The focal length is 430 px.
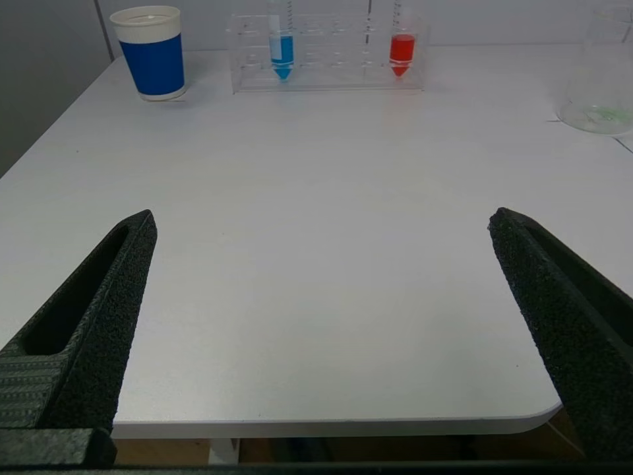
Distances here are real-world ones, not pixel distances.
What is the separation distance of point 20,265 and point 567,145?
0.50 m

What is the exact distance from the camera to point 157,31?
0.46 metres

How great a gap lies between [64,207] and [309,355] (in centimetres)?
25.6

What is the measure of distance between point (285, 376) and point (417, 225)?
16.4cm

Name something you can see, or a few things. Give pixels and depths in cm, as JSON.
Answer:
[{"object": "bench", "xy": [298, 276], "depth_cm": 29.6}]

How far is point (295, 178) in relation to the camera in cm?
39.0

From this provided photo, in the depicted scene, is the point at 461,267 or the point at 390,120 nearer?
the point at 461,267

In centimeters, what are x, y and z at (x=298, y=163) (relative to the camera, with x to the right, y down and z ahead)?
(-1.8, -7.1, 40.9)

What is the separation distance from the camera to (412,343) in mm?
256

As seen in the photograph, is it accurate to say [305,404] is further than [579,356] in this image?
Yes

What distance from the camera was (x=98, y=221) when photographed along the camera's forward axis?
34.0cm

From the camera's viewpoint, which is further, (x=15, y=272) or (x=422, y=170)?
(x=422, y=170)

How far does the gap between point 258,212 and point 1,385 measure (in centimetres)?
29.0

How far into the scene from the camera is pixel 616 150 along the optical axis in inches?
17.02

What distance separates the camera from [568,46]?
0.69 meters

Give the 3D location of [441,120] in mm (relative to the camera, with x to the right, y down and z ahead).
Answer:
(139, -131, 482)

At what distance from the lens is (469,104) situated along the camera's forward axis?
51.3 cm

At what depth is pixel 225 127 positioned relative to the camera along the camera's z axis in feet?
1.53
